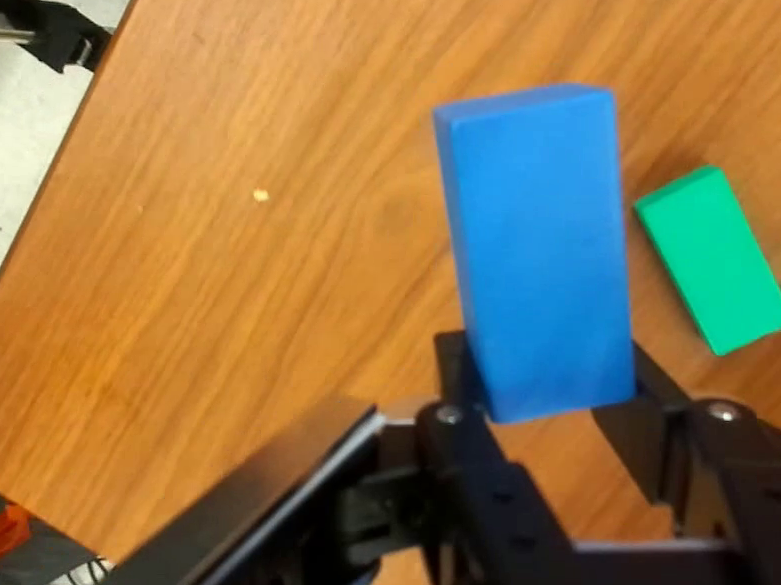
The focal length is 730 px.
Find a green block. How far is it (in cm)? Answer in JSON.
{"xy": [715, 264], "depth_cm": 24.2}
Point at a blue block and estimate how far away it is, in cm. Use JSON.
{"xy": [545, 249], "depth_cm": 13.8}
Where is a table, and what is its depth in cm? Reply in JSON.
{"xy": [280, 319], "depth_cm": 28.8}
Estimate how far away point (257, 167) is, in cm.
27.1
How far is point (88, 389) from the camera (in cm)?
31.1
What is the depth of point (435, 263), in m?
0.271
